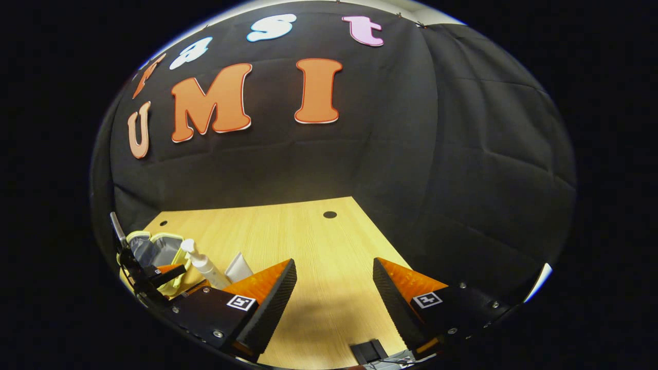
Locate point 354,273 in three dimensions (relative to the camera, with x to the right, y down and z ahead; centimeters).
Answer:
(6.4, 24.1, 36.3)

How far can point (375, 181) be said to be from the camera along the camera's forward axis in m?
0.73

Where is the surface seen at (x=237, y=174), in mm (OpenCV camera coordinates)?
(-373, -68, 589)

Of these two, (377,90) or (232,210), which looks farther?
(232,210)

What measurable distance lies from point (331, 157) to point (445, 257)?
731 mm

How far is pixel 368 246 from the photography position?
0.46 m

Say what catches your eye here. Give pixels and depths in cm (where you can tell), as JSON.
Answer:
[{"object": "wooden worktop", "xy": [308, 231], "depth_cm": 53.8}, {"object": "bottle", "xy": [203, 263]}]

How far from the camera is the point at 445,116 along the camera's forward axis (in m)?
0.47

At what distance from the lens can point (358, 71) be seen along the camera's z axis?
483 mm

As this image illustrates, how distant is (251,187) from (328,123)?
1.404ft

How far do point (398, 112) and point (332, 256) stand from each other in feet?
2.14

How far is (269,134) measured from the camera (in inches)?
21.40

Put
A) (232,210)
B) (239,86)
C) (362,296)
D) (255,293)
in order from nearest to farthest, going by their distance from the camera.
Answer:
(255,293), (362,296), (239,86), (232,210)

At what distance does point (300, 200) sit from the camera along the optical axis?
72.9 cm

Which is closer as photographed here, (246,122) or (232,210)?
(246,122)

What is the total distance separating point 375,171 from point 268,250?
1.845 feet

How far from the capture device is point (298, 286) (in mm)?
325

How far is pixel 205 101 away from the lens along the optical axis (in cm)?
39.2
